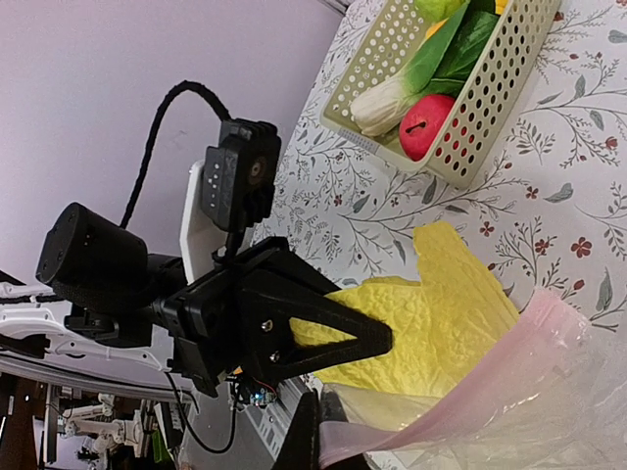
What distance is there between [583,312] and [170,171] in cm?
67.0

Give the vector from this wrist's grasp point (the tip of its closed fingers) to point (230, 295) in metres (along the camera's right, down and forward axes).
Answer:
(-0.044, -0.021, 0.071)

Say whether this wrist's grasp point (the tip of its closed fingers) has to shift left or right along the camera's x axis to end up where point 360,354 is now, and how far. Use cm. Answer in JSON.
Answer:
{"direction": "right", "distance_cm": 2.1}

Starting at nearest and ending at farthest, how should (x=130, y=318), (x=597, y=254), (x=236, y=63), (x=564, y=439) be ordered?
(x=564, y=439), (x=597, y=254), (x=130, y=318), (x=236, y=63)

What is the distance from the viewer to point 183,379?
72.1 centimetres

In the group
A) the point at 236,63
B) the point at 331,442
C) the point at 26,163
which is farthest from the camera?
the point at 236,63

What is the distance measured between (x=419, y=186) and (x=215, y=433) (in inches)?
24.42

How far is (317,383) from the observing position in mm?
404

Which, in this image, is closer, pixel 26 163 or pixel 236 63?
pixel 26 163

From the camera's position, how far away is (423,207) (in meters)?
0.351

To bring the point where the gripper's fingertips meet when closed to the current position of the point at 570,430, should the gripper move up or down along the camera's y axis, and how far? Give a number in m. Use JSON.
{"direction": "down", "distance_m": 0.072}

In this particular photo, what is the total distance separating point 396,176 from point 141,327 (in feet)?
1.057

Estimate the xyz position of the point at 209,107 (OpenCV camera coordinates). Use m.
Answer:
(-0.214, -0.255, 0.619)

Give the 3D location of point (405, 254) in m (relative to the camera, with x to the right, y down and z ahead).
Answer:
(0.097, 0.022, 0.354)

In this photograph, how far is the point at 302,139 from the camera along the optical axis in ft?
2.042

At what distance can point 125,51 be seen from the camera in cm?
50.0

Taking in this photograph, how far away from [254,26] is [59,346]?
2.263 feet

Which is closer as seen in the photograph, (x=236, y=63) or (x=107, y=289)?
(x=107, y=289)

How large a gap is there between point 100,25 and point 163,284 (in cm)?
58.1

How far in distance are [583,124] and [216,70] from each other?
0.628 meters

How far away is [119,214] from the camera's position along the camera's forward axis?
57.5 centimetres

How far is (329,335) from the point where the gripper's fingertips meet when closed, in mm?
80

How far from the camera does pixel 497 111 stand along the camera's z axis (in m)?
0.270

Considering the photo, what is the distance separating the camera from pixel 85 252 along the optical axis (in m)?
0.162

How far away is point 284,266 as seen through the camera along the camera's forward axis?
0.614 feet

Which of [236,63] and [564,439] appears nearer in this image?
[564,439]

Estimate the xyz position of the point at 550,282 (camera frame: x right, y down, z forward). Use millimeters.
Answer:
(187, 39, 220)
